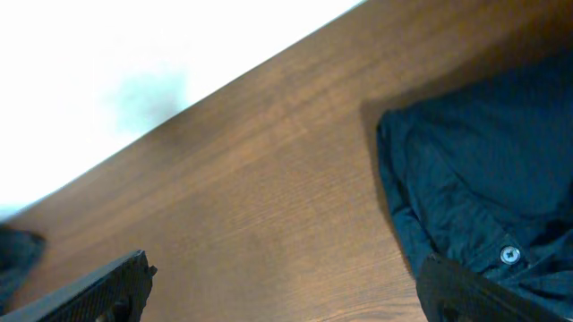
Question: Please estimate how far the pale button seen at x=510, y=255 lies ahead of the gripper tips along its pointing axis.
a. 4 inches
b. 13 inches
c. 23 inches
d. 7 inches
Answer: d

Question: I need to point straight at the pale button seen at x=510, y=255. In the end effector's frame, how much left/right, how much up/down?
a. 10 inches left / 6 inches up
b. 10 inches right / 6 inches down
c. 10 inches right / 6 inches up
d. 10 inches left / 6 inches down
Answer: b

